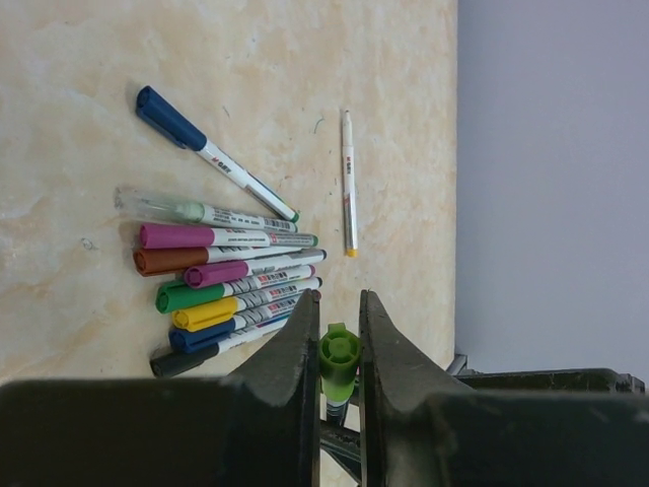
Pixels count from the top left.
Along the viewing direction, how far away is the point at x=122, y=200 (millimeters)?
Approximately 214 mm
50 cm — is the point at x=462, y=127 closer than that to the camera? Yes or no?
No
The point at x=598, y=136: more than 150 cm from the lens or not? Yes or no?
No
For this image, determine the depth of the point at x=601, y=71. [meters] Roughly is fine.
Approximately 0.64 m
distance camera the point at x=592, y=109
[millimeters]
Approximately 648 mm
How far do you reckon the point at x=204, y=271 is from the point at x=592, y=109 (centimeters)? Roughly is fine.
Approximately 66 cm
